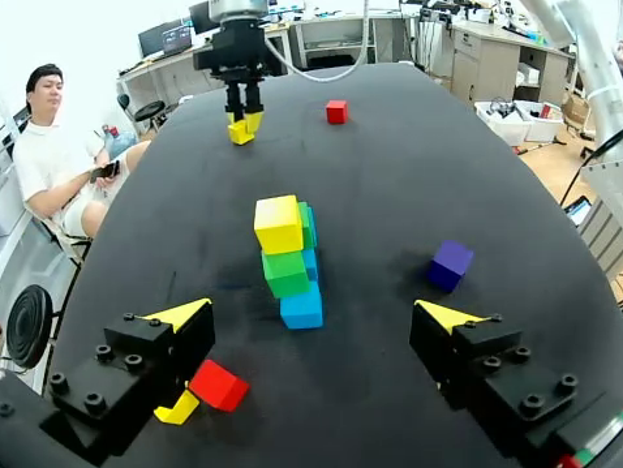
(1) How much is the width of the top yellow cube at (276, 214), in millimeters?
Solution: about 33 mm
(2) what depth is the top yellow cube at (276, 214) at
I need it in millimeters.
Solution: about 196 mm
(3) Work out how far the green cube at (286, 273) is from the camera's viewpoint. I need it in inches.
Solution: about 7.6 in
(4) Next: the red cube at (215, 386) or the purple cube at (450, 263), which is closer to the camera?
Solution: the red cube
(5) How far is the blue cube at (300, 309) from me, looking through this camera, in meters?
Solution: about 0.202 m
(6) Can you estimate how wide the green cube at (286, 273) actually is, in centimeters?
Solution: about 3.1 cm
